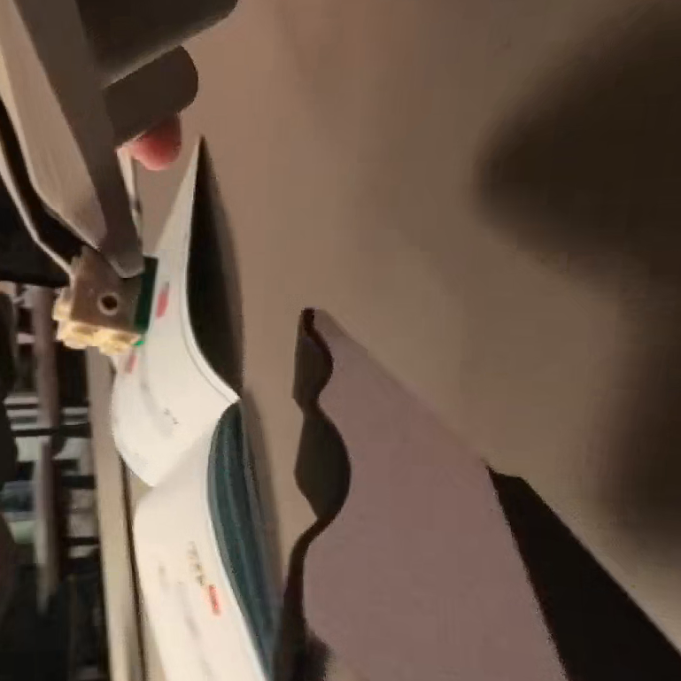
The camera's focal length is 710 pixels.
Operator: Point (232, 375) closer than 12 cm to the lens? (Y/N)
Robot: N
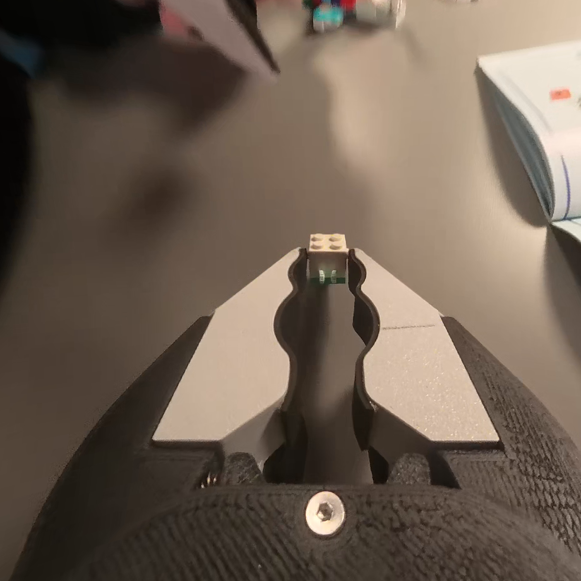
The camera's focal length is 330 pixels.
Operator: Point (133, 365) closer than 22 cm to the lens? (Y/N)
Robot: Y
